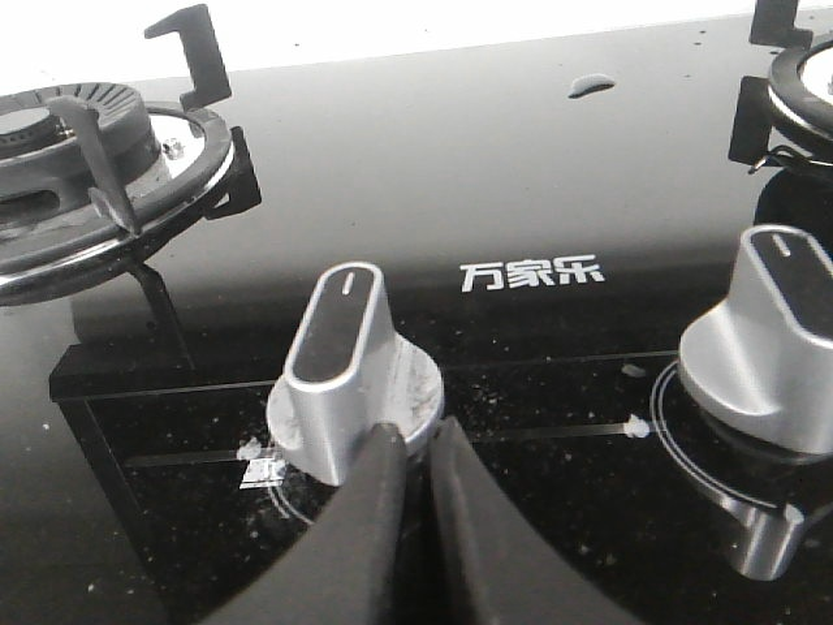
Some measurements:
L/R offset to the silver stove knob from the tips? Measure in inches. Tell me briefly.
Should be 0.6 inches left.
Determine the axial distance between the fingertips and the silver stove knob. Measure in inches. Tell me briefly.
Approximately 0.6 inches.
